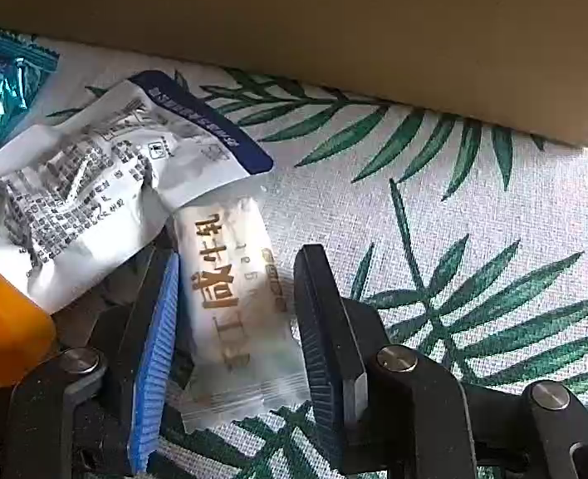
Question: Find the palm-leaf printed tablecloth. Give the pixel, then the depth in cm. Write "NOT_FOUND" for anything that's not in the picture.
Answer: column 584, row 248, 13.2 cm

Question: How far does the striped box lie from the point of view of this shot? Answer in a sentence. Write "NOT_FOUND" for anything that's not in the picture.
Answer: NOT_FOUND

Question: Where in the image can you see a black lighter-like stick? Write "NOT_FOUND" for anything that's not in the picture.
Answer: NOT_FOUND

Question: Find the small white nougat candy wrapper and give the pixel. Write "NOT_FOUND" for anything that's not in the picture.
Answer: column 239, row 306

